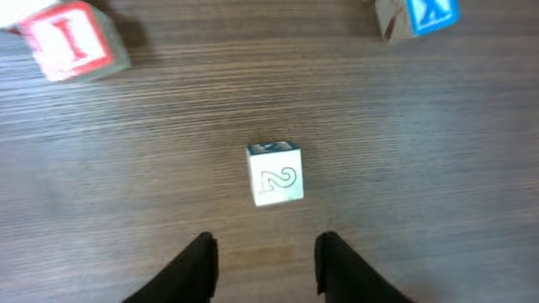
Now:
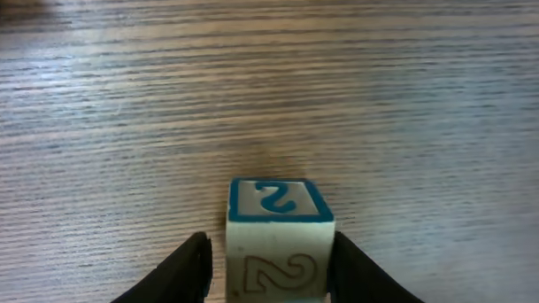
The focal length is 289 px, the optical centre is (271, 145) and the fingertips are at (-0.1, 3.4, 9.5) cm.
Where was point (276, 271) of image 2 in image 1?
[277, 178]
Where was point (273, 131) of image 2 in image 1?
[265, 117]
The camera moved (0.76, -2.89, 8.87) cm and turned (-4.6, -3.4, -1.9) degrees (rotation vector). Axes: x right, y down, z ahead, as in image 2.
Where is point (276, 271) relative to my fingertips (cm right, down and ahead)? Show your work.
Match in image 1: (277, 178)
Lens distortion: small
With the camera's turn undone = (277, 178) rotated by (4.6, 3.4, 1.9) degrees = (293, 155)
Shift in y = 155 − 271 = -116 px
Pixels from centre = 155 − 145 = 10 px
Depth = (focal length × move down − pixels from centre × move ahead) / shift = (289 × (-2.89) − 10 × 8.87) / (-116) = (-835.21 − 88.7) / (-116) = -923.91 / (-116) = 8.0 cm
Right of the camera = (x − centre x) × depth / focal length = (276 − 271) × 8.0 / 289 = 0.1 cm
Down from the camera = (y − centre y) × depth / focal length = (271 − 145) × 8.0 / 289 = 3.5 cm
From the fingertips = (right, down, depth) − fingertips = (0.1, 3.5, 8.0) − (-0.1, 3.4, 9.5) = (0.2, 0.1, -1.5) cm
Would the fingertips close on that exact spot? yes
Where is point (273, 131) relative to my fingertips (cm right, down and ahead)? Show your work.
Match in image 1: (265, 117)
Lens distortion: small
With the camera's turn undone = (265, 117) rotated by (4.6, 3.4, 1.9) degrees = (284, 93)
Shift in y = 93 − 131 = -38 px
Pixels from centre = 93 − 145 = -52 px
Depth = (focal length × move down − pixels from centre × move ahead) / shift = (289 × (-2.89) − (-52) × 8.87) / (-38) = (-835.21 − (-461.24)) / (-38) = -373.97 / (-38) = 9.8 cm
Right of the camera = (x − centre x) × depth / focal length = (273 − 271) × 9.8 / 289 = 0.1 cm
Down from the camera = (y − centre y) × depth / focal length = (131 − 145) × 9.8 / 289 = -0.5 cm
From the fingertips = (right, down, depth) − fingertips = (0.1, -0.5, 9.8) − (-0.1, 3.4, 9.5) = (0.2, -3.9, 0.3) cm
Would the fingertips close on that exact spot? no
